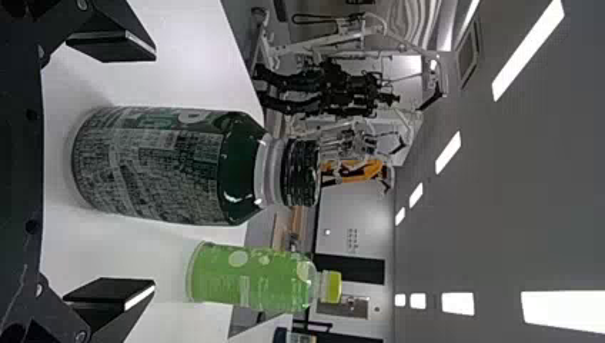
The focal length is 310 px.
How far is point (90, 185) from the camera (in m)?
0.164
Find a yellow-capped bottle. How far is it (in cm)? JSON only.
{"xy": [250, 277], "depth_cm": 29.4}
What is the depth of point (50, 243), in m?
0.157
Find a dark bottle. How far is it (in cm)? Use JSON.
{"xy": [153, 165], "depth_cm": 15.7}
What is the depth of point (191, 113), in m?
0.169
